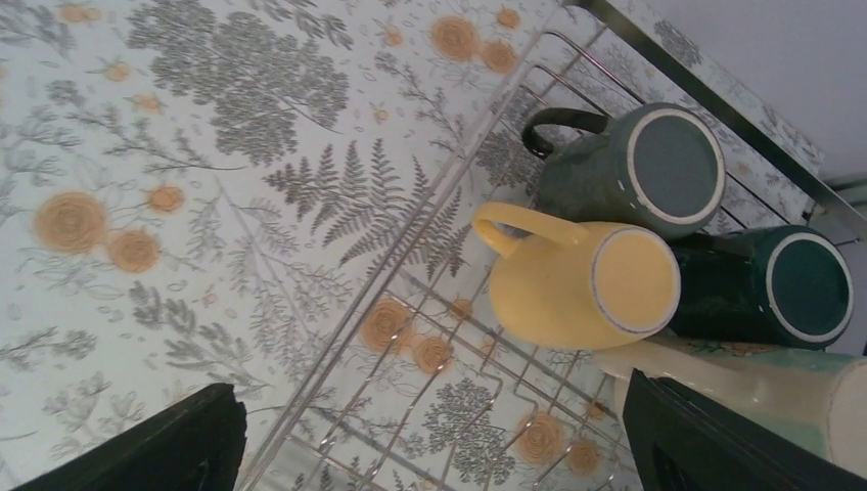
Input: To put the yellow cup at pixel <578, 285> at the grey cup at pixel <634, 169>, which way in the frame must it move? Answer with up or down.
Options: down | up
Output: up
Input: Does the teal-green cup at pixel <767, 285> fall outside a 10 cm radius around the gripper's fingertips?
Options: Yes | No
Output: Yes
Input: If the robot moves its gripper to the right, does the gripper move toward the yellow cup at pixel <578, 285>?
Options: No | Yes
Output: Yes
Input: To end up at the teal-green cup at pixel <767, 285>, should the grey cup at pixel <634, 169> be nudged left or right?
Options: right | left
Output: right
